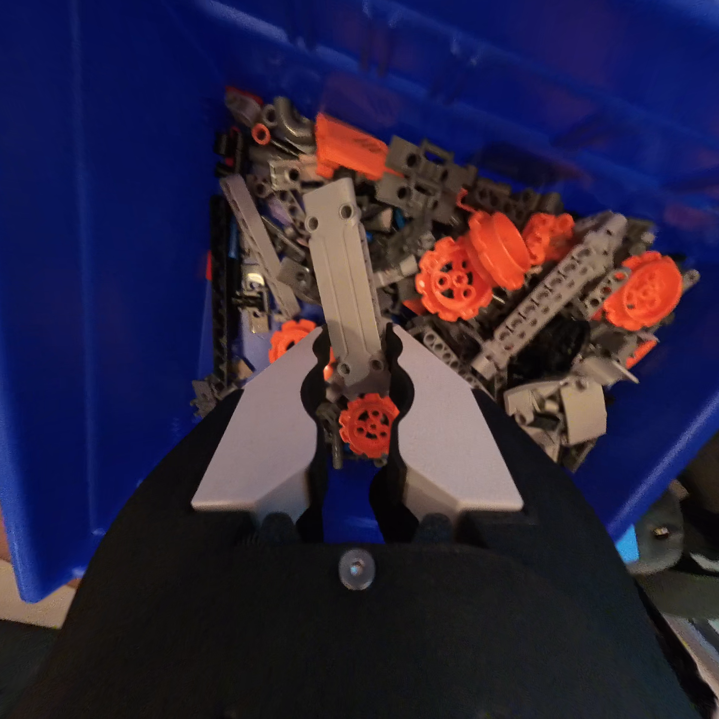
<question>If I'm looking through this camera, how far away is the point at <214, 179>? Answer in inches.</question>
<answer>5.6 in</answer>
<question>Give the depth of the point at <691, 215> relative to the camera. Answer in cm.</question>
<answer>12.5 cm</answer>
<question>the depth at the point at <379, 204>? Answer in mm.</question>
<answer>145 mm</answer>
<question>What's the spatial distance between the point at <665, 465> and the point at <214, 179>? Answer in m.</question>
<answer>0.278 m</answer>
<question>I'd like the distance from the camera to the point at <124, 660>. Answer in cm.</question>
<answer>4.0 cm</answer>
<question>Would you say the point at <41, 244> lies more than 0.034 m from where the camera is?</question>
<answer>Yes</answer>
